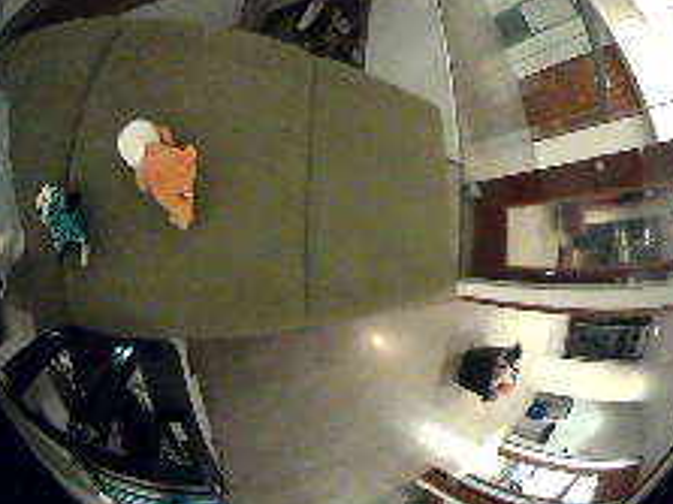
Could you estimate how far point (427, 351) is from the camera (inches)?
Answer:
57
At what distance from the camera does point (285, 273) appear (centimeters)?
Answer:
52
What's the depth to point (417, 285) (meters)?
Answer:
0.73
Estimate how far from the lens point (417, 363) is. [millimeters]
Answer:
1423
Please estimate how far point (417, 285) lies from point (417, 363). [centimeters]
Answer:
99
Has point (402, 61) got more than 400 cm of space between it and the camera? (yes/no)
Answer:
no
